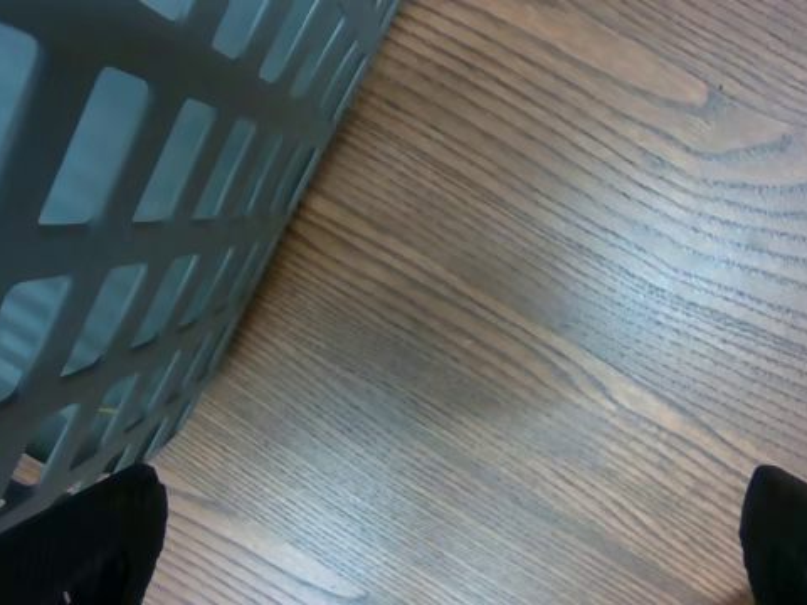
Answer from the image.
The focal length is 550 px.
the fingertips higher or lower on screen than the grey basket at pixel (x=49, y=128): lower
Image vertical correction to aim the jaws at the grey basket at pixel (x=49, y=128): up
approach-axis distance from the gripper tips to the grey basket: 0.6 cm
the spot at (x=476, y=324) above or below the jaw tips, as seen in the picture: above
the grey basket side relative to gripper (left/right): left
